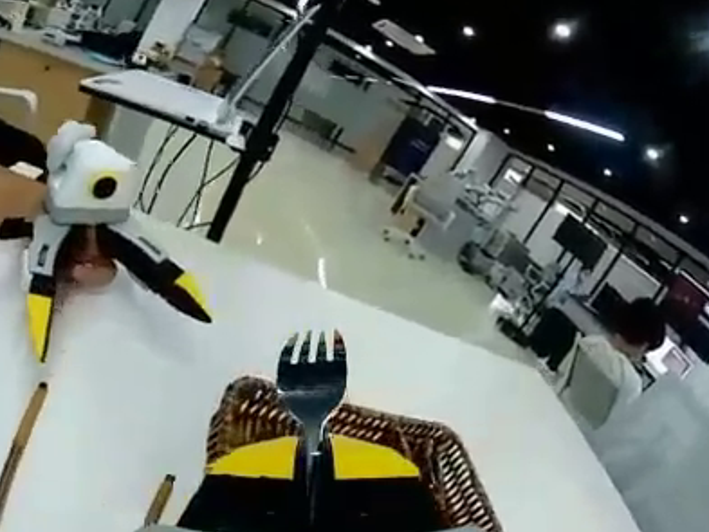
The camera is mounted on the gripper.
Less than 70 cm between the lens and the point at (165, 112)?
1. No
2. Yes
2. Yes
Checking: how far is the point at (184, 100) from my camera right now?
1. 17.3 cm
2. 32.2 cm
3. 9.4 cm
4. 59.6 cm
4. 59.6 cm
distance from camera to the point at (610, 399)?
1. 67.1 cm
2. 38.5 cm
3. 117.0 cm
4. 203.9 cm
3. 117.0 cm
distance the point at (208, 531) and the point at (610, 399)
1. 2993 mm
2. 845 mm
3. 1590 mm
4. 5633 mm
3. 1590 mm
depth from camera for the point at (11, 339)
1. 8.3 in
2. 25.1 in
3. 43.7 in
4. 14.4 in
1. 8.3 in
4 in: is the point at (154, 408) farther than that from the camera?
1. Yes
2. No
1. Yes
